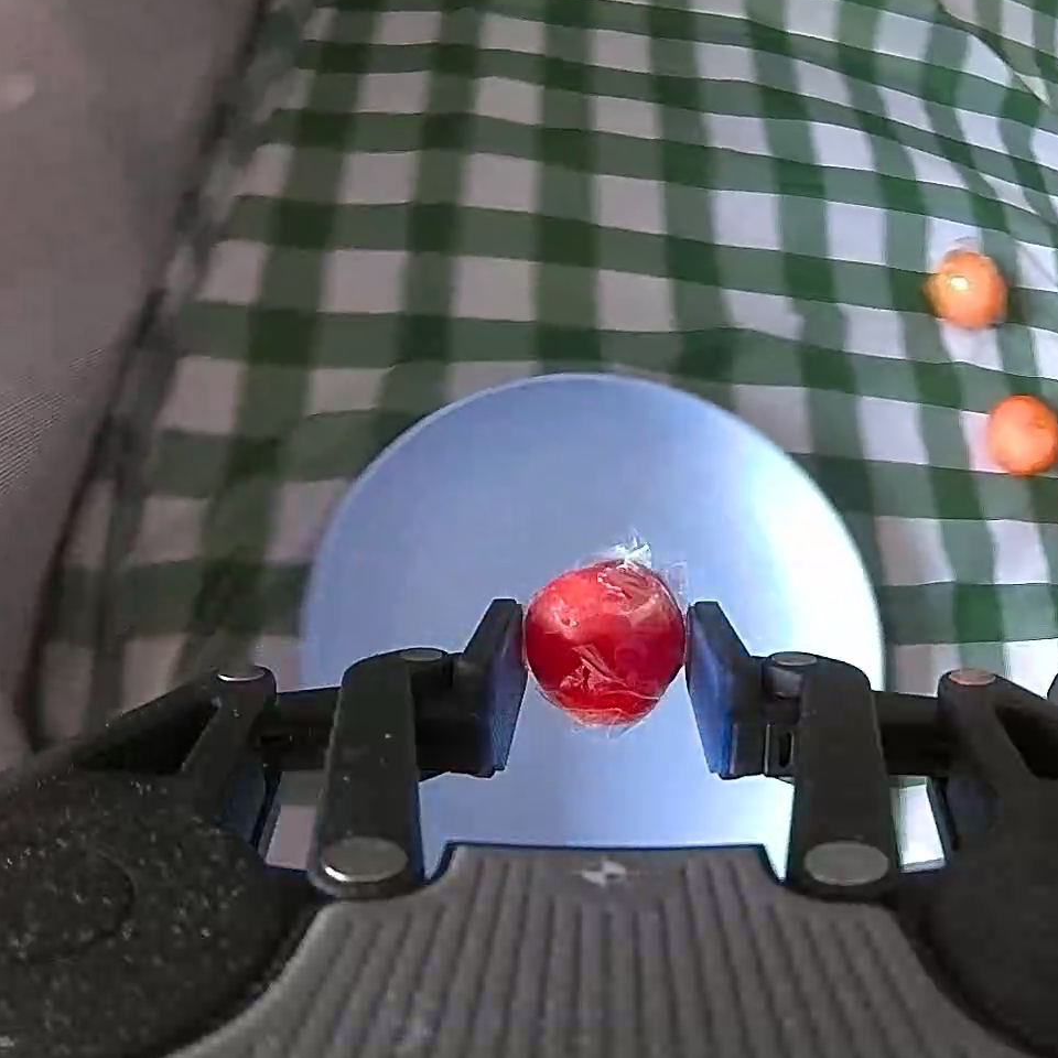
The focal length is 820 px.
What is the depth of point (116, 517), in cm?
24.8
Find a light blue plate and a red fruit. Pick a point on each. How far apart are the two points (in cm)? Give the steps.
Light blue plate: at (526, 479), depth ~ 29.2 cm
Red fruit: at (606, 629), depth ~ 13.2 cm
Difference in the image plane ~ 3.2 cm
Depth difference = 29.2 - 13.2 = 16.0 cm
Total distance = sqrt(difference in the image plane**2 + depth difference**2) = sqrt(3.2**2 + 16.0**2) = 16.3 cm
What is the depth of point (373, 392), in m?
0.303
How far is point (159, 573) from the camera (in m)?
0.245
